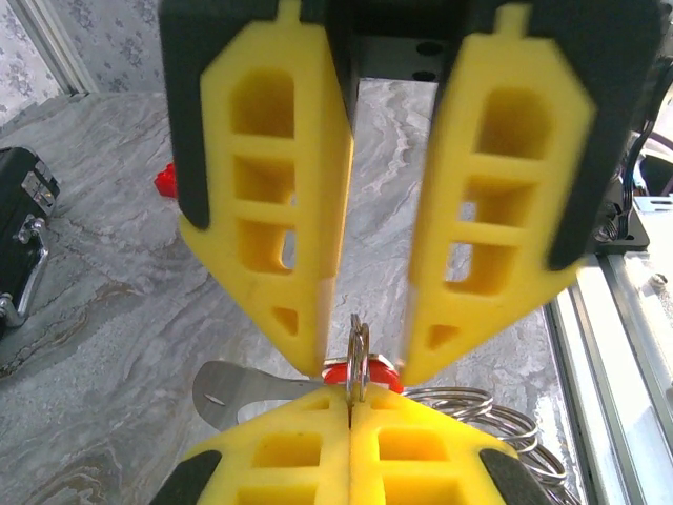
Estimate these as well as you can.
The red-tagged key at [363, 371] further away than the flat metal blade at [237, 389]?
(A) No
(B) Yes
A

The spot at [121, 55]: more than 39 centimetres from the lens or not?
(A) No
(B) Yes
B

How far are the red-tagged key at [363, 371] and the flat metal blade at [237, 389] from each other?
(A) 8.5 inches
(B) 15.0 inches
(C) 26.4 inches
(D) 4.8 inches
A

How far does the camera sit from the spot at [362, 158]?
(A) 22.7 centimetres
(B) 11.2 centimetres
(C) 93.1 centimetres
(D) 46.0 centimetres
D

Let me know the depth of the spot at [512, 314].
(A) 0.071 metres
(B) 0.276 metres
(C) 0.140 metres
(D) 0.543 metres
A

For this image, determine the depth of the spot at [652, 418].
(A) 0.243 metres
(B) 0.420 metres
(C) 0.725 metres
A

